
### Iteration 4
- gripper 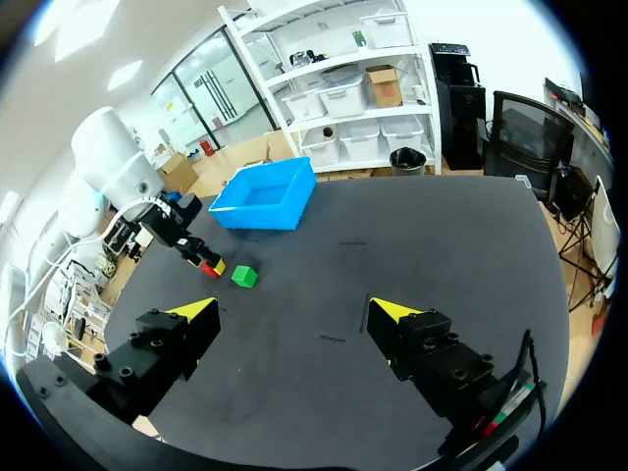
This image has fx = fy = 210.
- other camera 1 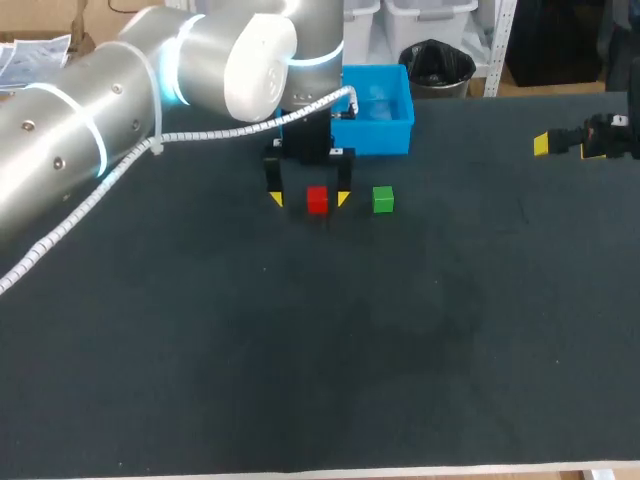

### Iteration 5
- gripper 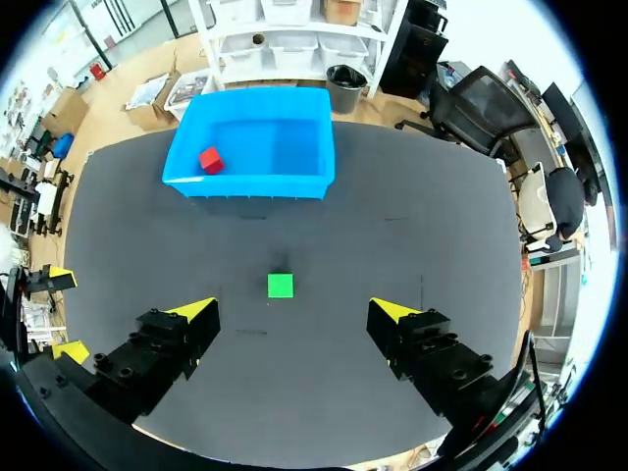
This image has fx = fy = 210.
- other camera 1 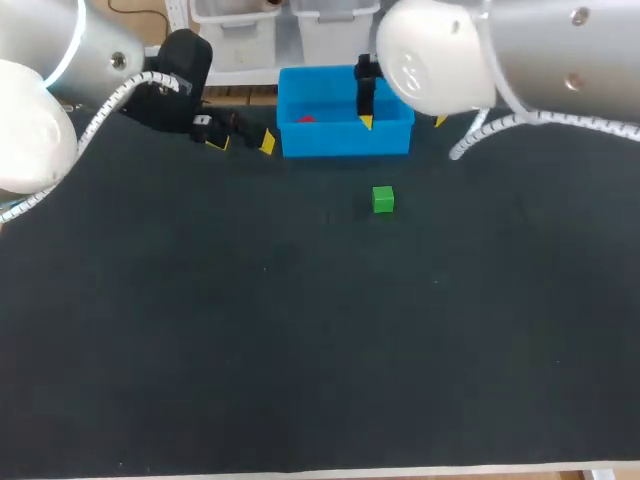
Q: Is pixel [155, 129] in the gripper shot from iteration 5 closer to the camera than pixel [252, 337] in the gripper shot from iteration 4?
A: nope
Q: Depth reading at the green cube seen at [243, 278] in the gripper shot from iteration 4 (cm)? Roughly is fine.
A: 34
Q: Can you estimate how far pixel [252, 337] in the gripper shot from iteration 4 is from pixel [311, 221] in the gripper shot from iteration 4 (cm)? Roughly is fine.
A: 25
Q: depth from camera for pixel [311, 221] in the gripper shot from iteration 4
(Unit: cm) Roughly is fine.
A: 42
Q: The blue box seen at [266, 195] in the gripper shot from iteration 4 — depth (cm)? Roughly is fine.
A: 55
